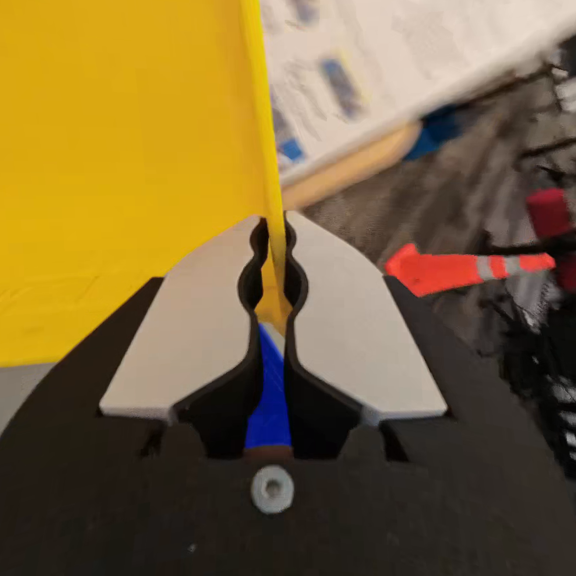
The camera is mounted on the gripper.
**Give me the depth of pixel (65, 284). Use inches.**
The range from the camera to pixel (65, 284) is 7.6 inches.

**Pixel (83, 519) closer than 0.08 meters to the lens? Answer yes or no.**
yes

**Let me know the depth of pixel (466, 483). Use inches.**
The estimated depth of pixel (466, 483) from the camera is 2.3 inches.

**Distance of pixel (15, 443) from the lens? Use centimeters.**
Pixel (15, 443) has a depth from the camera of 6.0 centimeters.

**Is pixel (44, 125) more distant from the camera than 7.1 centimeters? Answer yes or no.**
yes

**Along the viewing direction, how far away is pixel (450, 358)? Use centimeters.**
Pixel (450, 358) sits 7.7 centimeters from the camera.

